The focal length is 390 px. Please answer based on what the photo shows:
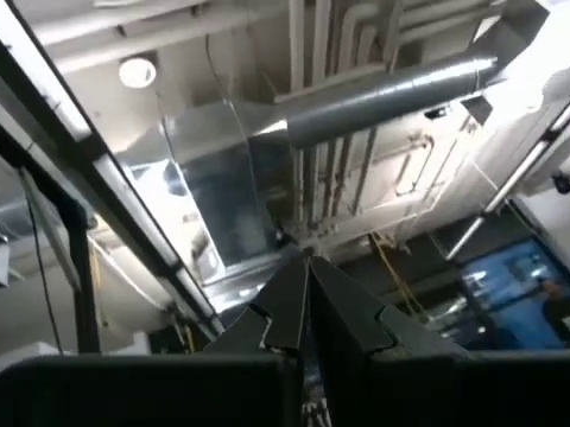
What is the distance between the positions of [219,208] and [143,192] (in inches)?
21.78

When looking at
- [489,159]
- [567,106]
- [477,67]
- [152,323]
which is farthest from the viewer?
[152,323]

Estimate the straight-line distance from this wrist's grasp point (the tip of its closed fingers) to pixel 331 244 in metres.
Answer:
4.709

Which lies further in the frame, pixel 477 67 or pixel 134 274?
pixel 134 274

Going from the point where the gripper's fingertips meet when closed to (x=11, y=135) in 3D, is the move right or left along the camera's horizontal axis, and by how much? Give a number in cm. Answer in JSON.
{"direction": "left", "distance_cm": 56.3}

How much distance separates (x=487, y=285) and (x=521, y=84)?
291.9 cm

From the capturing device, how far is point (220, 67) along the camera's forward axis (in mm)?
2295

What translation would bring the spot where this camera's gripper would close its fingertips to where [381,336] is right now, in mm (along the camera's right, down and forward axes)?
(8, 2, -46)

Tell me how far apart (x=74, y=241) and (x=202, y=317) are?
2.769 meters

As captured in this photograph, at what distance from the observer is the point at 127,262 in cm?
374.5

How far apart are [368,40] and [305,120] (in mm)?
669

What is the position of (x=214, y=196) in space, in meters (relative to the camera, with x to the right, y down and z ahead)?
(-0.471, -0.114, 2.575)

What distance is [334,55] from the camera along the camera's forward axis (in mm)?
2462

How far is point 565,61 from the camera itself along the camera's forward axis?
267.9 cm

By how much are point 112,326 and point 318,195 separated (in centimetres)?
308.3

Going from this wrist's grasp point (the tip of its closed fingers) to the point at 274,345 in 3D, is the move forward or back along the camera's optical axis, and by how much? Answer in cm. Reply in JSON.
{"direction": "back", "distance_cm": 4.8}

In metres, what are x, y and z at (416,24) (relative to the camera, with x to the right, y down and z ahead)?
(0.839, -1.211, 2.481)

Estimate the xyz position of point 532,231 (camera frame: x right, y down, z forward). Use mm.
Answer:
(3224, 240, 5086)

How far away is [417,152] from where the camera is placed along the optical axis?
3848 millimetres

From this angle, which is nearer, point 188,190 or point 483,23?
point 188,190

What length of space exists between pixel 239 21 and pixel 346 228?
2975 millimetres

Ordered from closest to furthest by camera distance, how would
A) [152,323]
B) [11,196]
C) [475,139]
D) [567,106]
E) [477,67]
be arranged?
[11,196], [477,67], [567,106], [475,139], [152,323]

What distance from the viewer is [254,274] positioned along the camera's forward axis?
4.123 meters

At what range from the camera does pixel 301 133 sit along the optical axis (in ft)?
7.860

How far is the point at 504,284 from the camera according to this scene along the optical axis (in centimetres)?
486.8

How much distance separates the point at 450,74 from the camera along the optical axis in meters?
2.492

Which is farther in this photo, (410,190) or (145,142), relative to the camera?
(410,190)
